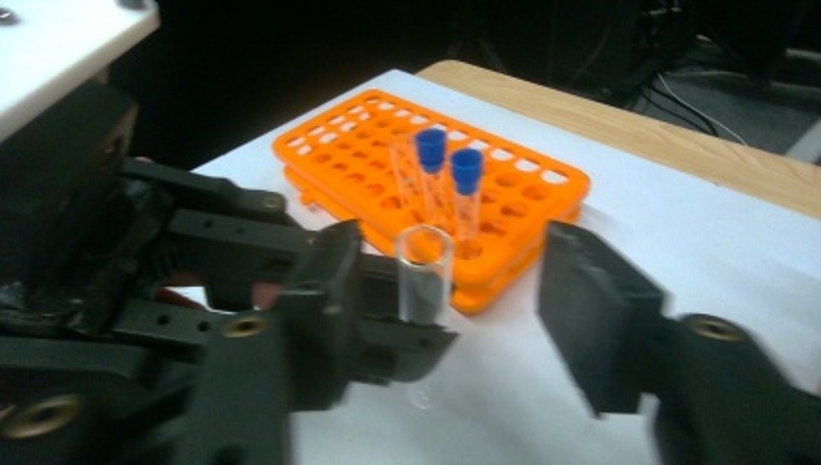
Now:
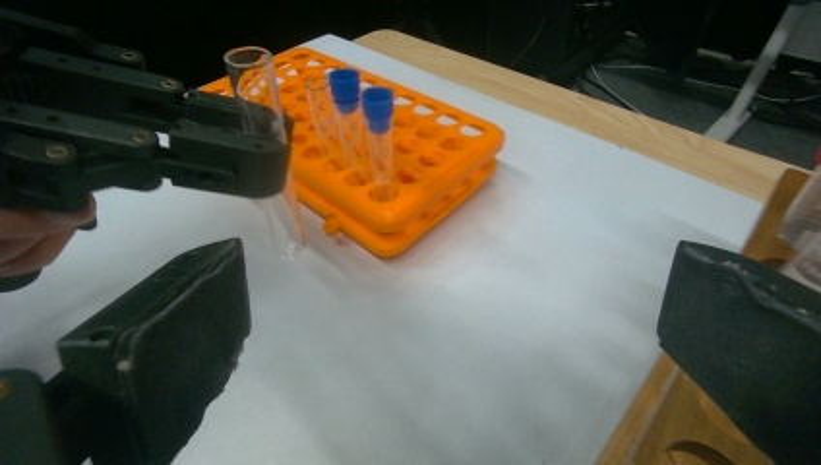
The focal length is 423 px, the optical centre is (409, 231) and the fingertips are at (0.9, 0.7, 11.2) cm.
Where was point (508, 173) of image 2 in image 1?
[591, 216]
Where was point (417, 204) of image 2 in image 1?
[503, 260]
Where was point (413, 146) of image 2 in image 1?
[494, 195]
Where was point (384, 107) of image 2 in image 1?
[473, 171]
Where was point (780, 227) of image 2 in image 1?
out of view
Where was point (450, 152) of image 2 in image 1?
[533, 201]
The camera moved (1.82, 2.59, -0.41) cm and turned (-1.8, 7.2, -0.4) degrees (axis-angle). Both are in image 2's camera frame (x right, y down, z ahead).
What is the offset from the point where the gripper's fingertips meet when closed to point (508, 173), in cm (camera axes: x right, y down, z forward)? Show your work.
Match in image 1: (591, 216)
Lens distortion: small
Without the rotation = (591, 216) rotated by (1.8, -7.2, 0.4) degrees = (531, 205)
Disparity in y = 205 - 173 = 32 px
Pixels from centre = 205 - 231 = -26 px
Depth = (focal length · move down - pixels from centre · move ahead) / disparity = (423 · 2.59 - (-26) · (-0.41)) / 32 = (1095.57 - 10.66) / 32 = 1084.91 / 32 = 33.9 cm
Right of the camera = (x - centre x) · depth / focal length = (508 - 409) · 33.9 / 423 = 7.9 cm
Down from the camera = (y - centre y) · depth / focal length = (173 - 231) · 33.9 / 423 = -4.6 cm
From the fingertips = (right, down, depth) - fingertips = (7.9, -4.6, 33.9) - (0.9, 0.7, 11.2) = (7.0, -5.3, 22.7) cm
Is that point where the fingertips would close? no
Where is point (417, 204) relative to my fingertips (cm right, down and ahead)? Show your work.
Match in image 1: (503, 260)
Lens distortion: small
Without the rotation = (503, 260) rotated by (1.8, -7.2, 0.4) degrees = (448, 247)
Disparity in y = 247 - 204 = 43 px
Pixels from centre = 247 - 231 = 16 px
Depth = (focal length · move down - pixels from centre · move ahead) / disparity = (423 · 2.59 - 16 · (-0.41)) / 43 = (1095.57 - (-6.56)) / 43 = 1102.13 / 43 = 25.6 cm
Right of the camera = (x - centre x) · depth / focal length = (417 - 409) · 25.6 / 423 = 0.5 cm
Down from the camera = (y - centre y) · depth / focal length = (204 - 231) · 25.6 / 423 = -1.6 cm
From the fingertips = (right, down, depth) - fingertips = (0.5, -1.6, 25.6) - (0.9, 0.7, 11.2) = (-0.4, -2.3, 14.4) cm
Is that point where the fingertips would close? no
